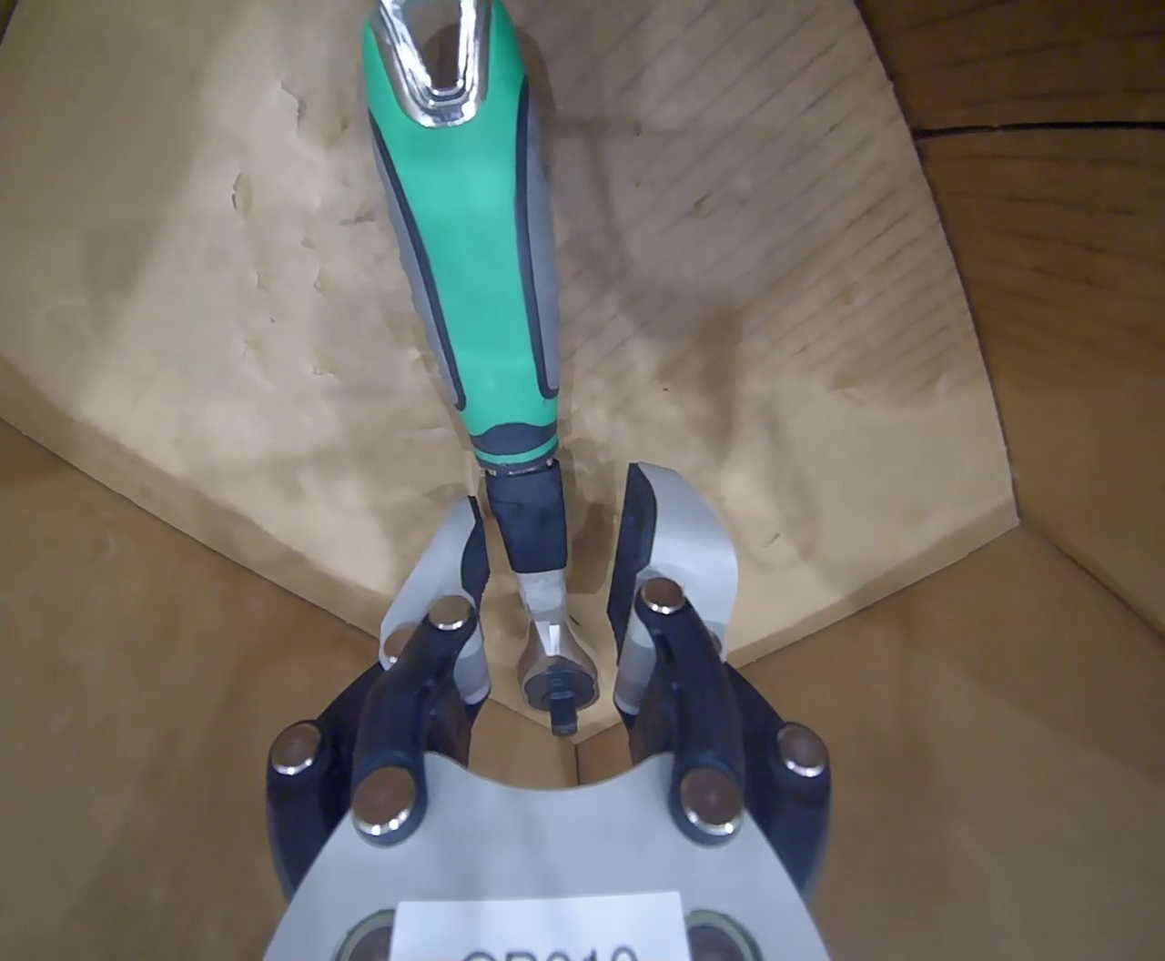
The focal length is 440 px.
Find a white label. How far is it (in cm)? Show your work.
Location: (621, 925)
Opposite edges: (393, 926), (684, 926)
Size in the image = 684 − 393 = 291 px
Actual size ≈ 3.7 cm
Distance from the camera = focal length × actual size / size in the image = 440 × 3.7 / 291 = 5.6 cm
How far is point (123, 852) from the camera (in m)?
0.093
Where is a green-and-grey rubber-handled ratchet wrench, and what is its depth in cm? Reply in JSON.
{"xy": [459, 158], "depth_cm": 7.1}
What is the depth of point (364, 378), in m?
0.124
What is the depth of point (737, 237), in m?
0.103
